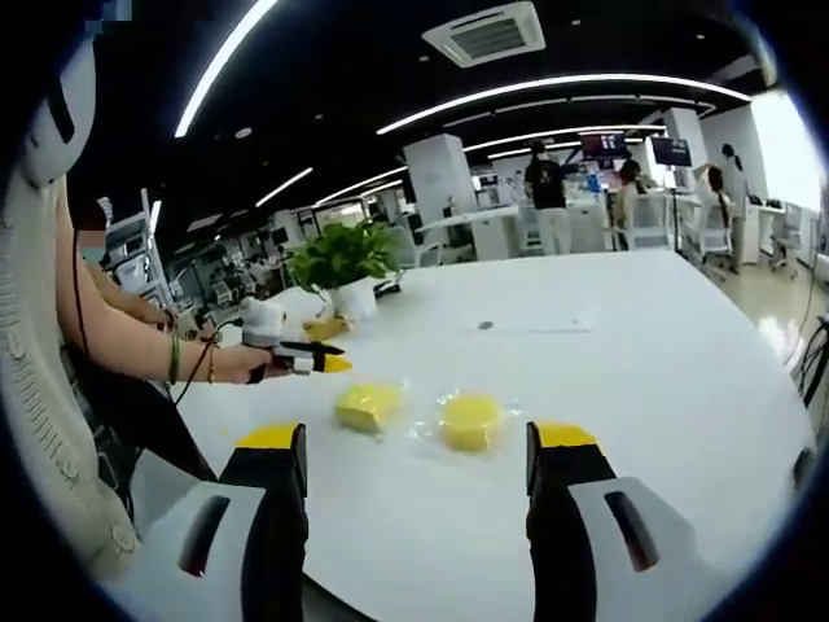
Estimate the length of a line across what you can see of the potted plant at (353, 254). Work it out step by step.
True size ~ 27.6 cm
Edges: (327, 291), (377, 223)
Apparent size = sqrt((377 - 327)**2 + (291 - 223)**2) = 84 px
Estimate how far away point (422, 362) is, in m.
0.563
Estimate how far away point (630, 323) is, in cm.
45.1
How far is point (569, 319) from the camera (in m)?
0.549
